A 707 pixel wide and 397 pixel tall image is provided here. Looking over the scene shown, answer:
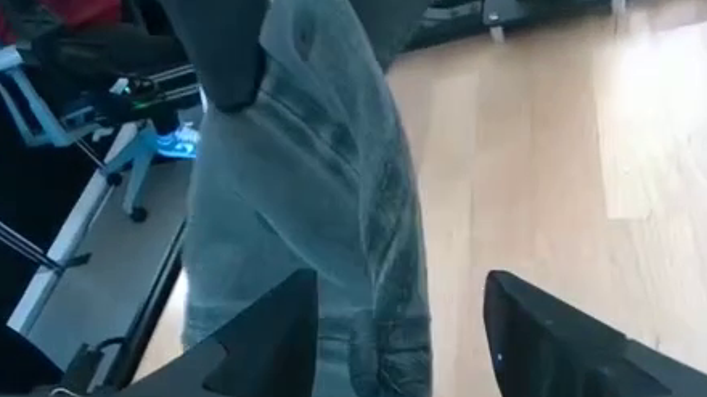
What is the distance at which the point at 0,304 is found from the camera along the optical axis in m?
1.83

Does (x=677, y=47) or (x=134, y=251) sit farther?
(x=134, y=251)

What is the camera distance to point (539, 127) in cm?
42.9

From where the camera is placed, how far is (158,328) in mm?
469

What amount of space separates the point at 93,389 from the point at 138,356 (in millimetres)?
45

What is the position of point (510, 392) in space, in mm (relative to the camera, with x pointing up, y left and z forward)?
(-35, -28, 93)

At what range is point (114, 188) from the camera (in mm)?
2196

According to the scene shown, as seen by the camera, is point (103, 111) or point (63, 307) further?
point (63, 307)

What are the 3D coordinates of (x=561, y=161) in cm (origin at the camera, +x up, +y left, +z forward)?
(2.8, -15.8, 39.8)

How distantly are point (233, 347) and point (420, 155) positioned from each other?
410mm

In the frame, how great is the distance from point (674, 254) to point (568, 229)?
0.07 m

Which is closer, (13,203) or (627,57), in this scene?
(627,57)

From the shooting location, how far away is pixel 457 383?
1.051 feet

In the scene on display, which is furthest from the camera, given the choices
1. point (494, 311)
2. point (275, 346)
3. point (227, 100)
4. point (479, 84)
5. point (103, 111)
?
point (103, 111)

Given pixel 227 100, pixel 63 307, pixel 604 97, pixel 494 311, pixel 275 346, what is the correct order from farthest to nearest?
pixel 63 307 > pixel 604 97 > pixel 227 100 > pixel 494 311 > pixel 275 346

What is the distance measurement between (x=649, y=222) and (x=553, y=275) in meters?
0.07

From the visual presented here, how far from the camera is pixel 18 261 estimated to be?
6.277 feet

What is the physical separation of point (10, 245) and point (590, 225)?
212.6 cm

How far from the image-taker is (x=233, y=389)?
0.06 metres

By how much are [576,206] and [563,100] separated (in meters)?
0.11

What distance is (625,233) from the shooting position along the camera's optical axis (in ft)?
1.11

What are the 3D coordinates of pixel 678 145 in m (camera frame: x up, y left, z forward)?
(0.036, -0.226, 0.364)

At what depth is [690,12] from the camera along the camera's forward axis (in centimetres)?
43.9
